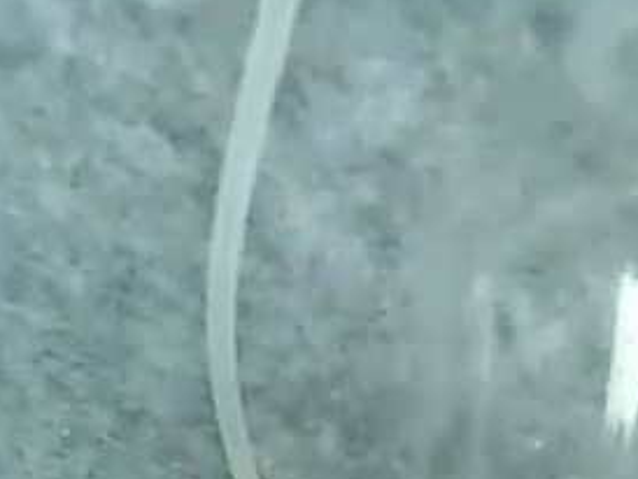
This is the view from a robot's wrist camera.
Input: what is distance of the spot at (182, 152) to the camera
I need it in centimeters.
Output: 10.8
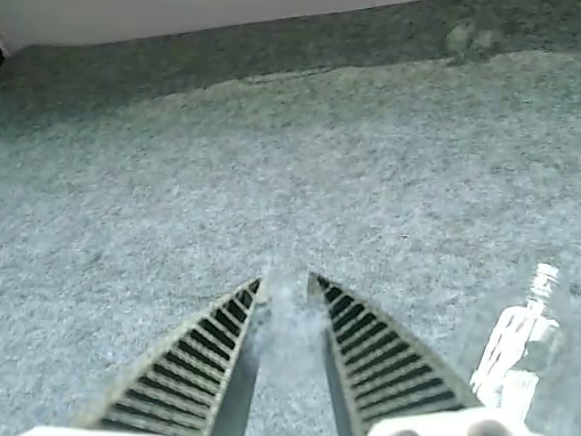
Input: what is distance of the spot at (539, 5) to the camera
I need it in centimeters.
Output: 36.5
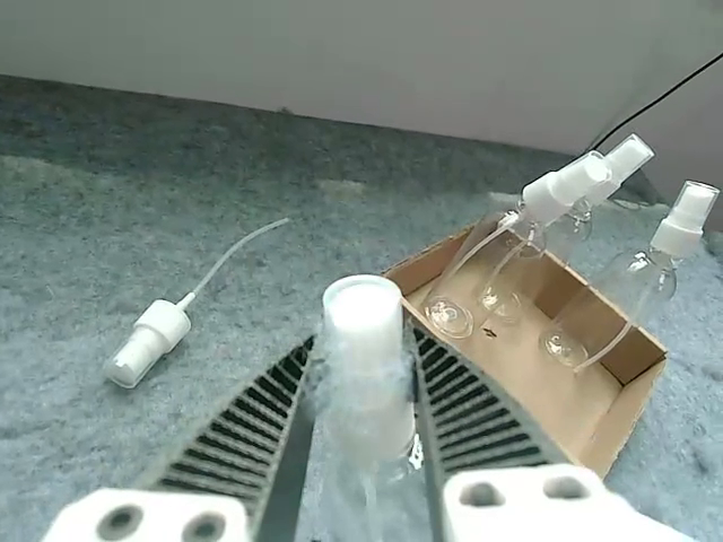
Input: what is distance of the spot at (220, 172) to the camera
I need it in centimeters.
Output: 37.9
